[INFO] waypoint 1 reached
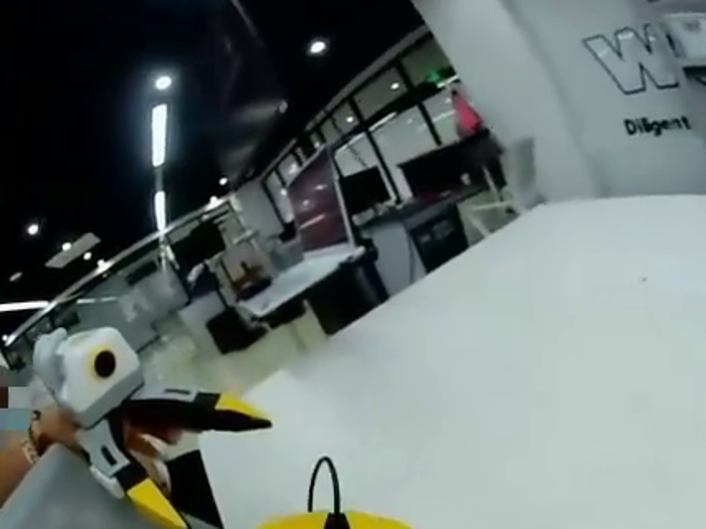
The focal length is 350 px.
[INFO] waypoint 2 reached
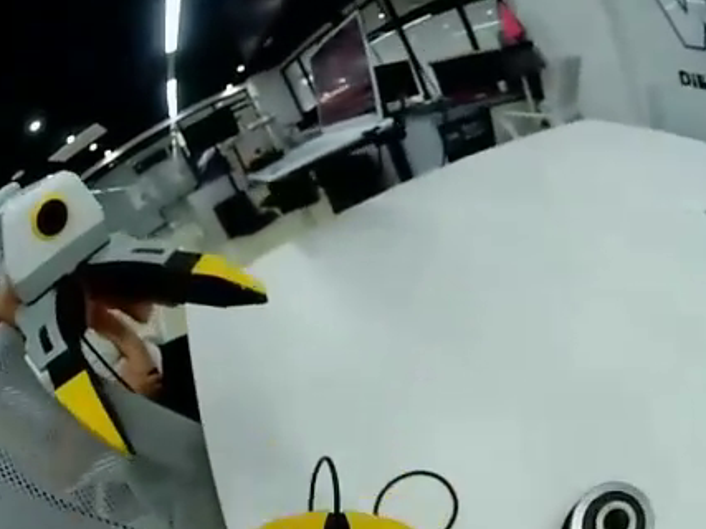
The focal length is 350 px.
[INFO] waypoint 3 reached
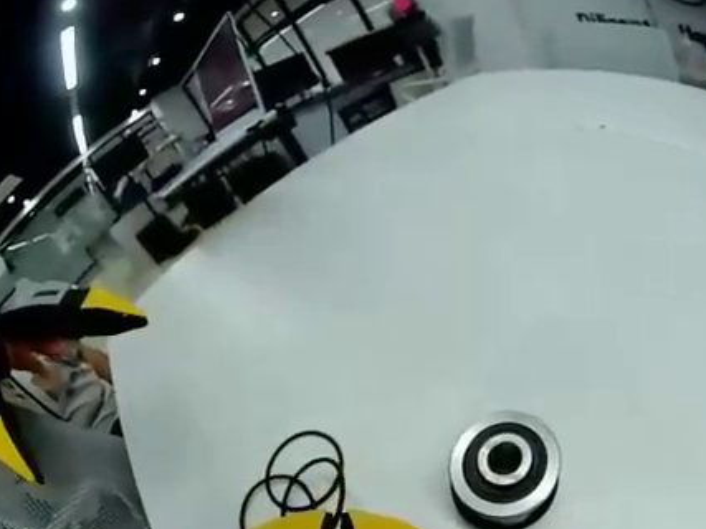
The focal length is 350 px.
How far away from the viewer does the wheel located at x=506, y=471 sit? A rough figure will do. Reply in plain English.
In this image, the depth of the wheel located at x=506, y=471 is roughly 0.1 m.
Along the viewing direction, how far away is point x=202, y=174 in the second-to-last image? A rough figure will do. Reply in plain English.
Point x=202, y=174 in the second-to-last image lies at roughly 3.4 m from the camera.
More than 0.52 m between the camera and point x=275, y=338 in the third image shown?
Nope
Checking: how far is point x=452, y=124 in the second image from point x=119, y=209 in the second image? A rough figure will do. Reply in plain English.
The distance from point x=452, y=124 in the second image to point x=119, y=209 in the second image is 4.4 m.
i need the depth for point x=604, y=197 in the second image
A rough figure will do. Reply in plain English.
From the look of it, point x=604, y=197 in the second image is 0.4 m from the camera.
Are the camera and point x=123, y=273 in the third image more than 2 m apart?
Yep
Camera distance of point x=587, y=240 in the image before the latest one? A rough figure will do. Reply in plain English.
Relative to the camera, point x=587, y=240 in the image before the latest one sits at a depth of 0.3 m.
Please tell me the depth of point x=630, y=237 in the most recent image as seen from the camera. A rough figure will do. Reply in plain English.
From the look of it, point x=630, y=237 in the most recent image is 0.2 m from the camera.
